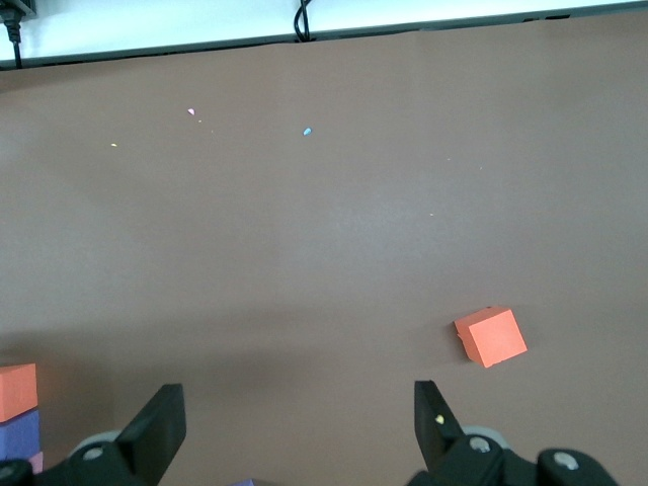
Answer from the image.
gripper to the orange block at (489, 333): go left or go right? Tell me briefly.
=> Right, no doubt.
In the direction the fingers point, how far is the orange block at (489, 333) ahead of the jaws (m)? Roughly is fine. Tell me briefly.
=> 0.34 metres forward.
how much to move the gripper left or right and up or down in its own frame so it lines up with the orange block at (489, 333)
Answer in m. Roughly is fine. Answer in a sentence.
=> Go 0.23 metres right and 0.10 metres down.
